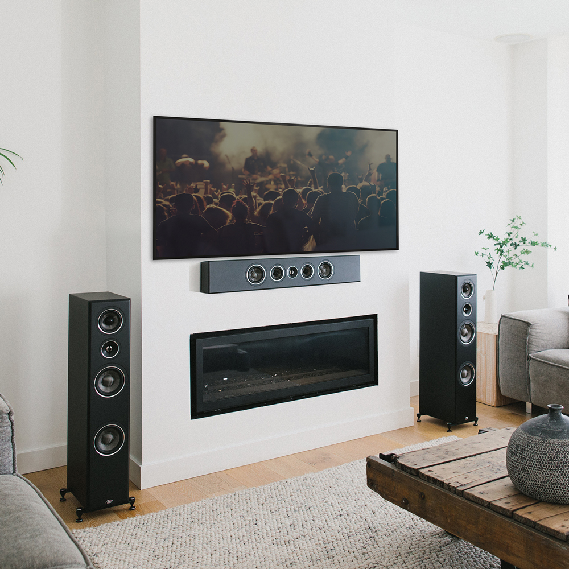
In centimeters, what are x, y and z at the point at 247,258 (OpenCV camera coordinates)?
(-19, -14, 296)

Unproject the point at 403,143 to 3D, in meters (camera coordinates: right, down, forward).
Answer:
(0.85, -1.00, 4.02)

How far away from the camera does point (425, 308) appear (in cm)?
359

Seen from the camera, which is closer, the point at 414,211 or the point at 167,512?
the point at 167,512

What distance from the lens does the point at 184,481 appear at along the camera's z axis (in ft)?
9.09

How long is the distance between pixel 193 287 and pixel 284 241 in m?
0.57

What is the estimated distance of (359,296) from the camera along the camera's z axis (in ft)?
11.0

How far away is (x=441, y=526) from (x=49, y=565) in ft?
3.84

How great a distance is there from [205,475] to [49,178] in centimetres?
169

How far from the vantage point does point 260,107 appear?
2.95 meters

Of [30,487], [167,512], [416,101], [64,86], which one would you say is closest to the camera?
[30,487]

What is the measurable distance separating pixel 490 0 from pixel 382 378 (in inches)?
97.2

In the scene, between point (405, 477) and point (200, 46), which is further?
point (200, 46)

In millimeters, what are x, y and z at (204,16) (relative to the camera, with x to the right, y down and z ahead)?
(-388, -1299, 2742)

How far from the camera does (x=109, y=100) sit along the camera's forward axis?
2947mm

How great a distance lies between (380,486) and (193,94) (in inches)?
77.2

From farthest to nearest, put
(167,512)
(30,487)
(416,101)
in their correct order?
1. (416,101)
2. (167,512)
3. (30,487)

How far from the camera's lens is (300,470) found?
2.89 metres

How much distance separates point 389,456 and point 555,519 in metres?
0.62

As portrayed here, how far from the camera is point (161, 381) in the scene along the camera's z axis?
8.95 ft

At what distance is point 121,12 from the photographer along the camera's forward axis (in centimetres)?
276

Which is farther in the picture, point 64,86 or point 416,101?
point 416,101

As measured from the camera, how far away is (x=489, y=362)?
3.87 meters
